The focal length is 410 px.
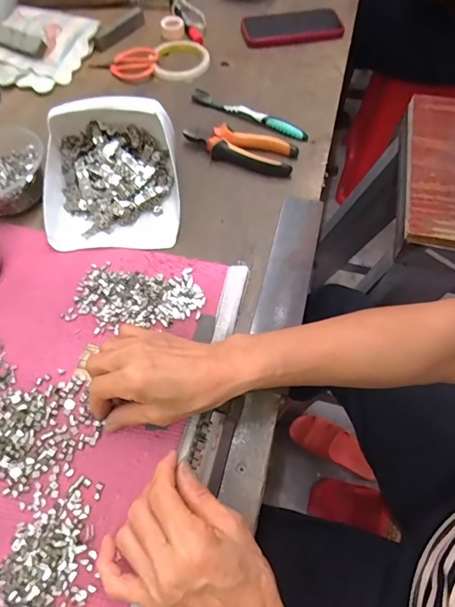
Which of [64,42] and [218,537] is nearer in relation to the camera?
[218,537]

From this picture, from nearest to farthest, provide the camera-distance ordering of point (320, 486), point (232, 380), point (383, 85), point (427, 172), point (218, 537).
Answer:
point (218, 537), point (232, 380), point (427, 172), point (320, 486), point (383, 85)

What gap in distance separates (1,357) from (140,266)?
16.4 centimetres

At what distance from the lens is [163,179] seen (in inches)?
19.98

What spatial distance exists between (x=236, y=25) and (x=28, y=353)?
64.8 centimetres

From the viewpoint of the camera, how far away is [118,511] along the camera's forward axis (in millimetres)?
336

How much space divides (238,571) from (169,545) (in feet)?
0.155

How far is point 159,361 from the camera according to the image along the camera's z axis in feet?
1.058

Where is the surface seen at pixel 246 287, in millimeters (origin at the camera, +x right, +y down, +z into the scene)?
(21, -18, 453)

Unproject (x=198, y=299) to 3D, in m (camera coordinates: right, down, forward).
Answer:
(-0.030, -0.005, 0.429)

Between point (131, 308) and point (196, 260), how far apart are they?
90 mm

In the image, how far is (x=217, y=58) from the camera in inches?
26.29

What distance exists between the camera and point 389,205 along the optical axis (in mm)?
883

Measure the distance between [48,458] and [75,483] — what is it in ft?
0.111

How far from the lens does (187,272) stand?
0.447 meters

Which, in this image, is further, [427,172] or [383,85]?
[383,85]

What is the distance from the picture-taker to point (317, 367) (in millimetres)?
337

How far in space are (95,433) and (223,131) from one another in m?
0.403

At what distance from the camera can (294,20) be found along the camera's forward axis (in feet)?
2.421

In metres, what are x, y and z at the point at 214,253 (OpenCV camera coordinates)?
(-0.015, -0.058, 0.478)

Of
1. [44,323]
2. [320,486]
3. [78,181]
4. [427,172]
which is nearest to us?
[44,323]

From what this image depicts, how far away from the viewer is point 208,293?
17.16 inches

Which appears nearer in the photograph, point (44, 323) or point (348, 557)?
point (44, 323)
